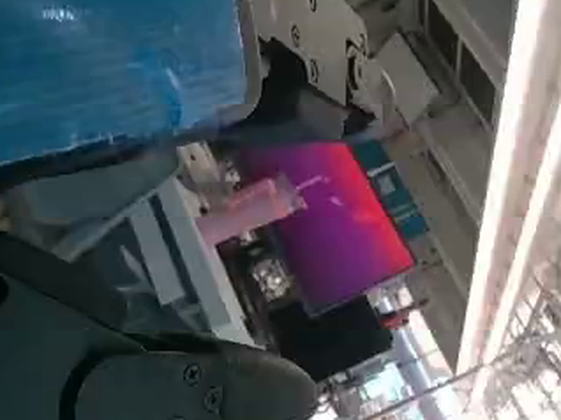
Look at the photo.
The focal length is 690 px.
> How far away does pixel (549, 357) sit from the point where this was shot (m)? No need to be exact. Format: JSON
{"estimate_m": 5.1}
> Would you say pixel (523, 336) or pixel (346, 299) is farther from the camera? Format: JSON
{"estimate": "pixel (523, 336)"}
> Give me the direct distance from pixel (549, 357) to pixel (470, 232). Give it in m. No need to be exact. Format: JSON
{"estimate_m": 1.1}
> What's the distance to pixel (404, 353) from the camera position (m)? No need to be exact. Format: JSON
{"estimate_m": 4.8}
